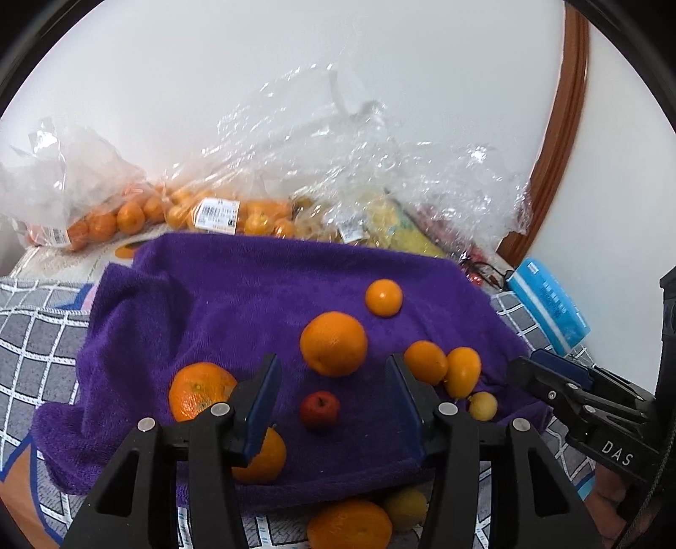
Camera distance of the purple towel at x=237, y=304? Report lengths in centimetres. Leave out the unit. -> 20.3
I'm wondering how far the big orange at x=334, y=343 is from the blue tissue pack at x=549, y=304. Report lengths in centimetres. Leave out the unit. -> 33.4
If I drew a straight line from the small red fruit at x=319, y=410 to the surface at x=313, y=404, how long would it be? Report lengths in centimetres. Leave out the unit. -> 0.5
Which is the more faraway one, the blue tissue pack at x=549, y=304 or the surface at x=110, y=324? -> blue tissue pack at x=549, y=304
